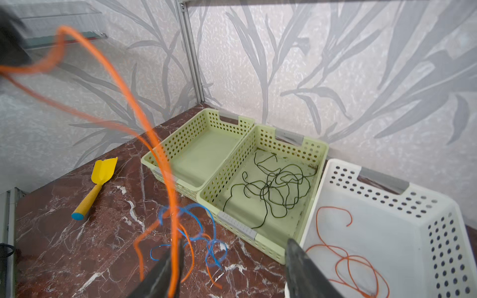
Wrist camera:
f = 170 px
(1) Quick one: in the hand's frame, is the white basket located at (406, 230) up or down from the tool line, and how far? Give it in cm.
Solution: 20.3 centimetres down
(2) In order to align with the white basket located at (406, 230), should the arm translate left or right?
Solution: right
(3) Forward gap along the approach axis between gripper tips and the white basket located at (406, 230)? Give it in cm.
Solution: approximately 17.9 centimetres
